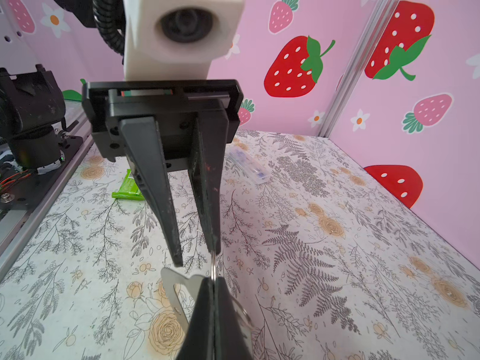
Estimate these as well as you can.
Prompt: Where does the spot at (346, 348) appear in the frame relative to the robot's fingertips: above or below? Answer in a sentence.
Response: In the frame, the spot at (346, 348) is below the robot's fingertips.

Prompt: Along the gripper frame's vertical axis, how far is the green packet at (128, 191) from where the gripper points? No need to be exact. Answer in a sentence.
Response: Move the gripper 9 centimeters down.

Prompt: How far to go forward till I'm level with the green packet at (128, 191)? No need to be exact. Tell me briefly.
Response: Approx. 23 centimeters.

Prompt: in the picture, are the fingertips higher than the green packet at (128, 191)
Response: No.

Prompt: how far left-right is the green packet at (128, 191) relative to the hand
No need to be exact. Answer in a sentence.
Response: I'd say 14 centimeters left.

